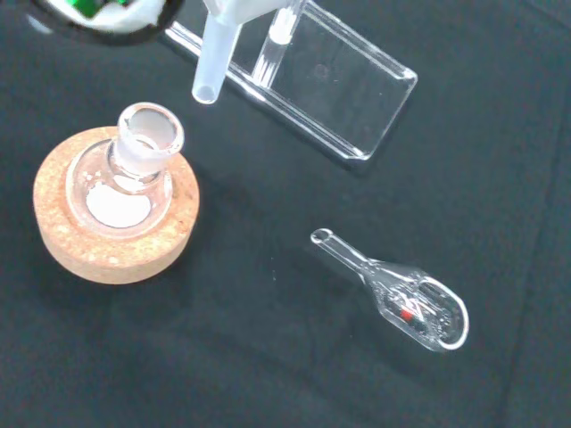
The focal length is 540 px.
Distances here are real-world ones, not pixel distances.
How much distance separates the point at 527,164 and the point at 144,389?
32.3 centimetres

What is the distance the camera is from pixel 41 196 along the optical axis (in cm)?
26.1

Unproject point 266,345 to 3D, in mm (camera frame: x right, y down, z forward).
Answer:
(-12, 71, 297)

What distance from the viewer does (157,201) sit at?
0.905 feet

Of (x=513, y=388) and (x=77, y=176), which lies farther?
(x=513, y=388)

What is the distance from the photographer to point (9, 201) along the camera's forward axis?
284mm

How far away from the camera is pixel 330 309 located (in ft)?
1.045

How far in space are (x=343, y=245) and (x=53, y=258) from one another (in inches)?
6.25

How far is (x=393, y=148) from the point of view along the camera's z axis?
0.385 metres

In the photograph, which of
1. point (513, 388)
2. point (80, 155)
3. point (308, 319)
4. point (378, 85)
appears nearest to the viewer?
point (80, 155)

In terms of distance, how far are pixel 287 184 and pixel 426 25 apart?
209 millimetres

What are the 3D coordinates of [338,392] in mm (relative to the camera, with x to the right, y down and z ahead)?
(28, 98, 300)

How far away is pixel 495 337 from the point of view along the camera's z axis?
348 millimetres

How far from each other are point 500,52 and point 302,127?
0.215 meters

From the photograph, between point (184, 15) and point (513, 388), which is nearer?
point (513, 388)

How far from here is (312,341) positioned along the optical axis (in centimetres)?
30.7

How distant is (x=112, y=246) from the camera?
264 mm

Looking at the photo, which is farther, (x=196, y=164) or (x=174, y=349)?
(x=196, y=164)

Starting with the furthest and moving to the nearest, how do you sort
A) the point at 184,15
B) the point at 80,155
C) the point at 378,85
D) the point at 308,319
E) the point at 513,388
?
the point at 378,85 → the point at 184,15 → the point at 513,388 → the point at 308,319 → the point at 80,155

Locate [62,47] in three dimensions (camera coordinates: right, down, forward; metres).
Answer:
(-0.136, -0.101, 0.332)

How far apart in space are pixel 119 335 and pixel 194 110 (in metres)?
0.147

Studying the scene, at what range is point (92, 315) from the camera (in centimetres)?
27.5

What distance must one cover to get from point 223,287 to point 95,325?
6.8 cm
